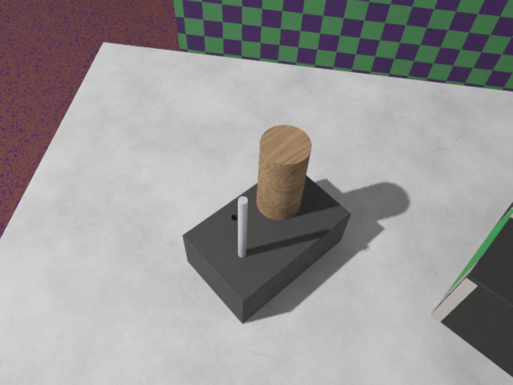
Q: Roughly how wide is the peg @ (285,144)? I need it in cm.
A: 3.2 cm
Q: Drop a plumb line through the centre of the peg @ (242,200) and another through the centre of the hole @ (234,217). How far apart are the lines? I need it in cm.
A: 2.9 cm
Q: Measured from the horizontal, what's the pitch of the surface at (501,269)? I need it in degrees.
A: 0 deg
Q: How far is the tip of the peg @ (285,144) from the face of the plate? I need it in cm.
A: 6.4 cm
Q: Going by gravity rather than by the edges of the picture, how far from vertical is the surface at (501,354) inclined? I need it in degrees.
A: 0 deg
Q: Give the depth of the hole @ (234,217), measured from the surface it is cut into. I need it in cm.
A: 0.5 cm
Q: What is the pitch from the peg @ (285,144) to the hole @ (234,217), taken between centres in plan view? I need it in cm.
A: 3.5 cm
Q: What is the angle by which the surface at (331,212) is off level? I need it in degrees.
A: 0 deg
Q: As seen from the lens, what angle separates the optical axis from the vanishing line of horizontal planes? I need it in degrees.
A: 55 deg
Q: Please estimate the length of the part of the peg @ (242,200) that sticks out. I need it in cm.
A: 6.5 cm
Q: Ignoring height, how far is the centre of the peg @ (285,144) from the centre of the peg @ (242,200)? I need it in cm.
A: 5.0 cm
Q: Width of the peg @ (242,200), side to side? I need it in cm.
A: 0.5 cm
